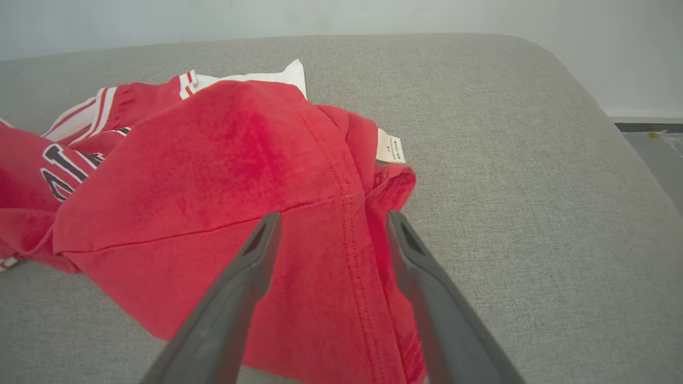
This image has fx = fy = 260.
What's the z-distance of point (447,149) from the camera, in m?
Approximately 0.234m
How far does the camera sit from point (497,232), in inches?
Approximately 7.8in
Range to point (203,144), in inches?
Approximately 6.7in
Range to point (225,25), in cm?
Approximately 46.6cm
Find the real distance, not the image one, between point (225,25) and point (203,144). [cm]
Approximately 43.7cm
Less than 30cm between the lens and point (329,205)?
Yes
